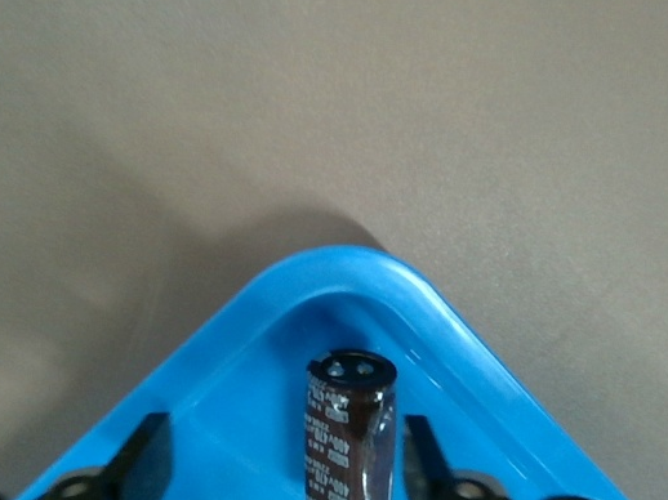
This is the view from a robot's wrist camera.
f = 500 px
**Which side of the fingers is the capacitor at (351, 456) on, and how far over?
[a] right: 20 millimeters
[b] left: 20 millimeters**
[a]

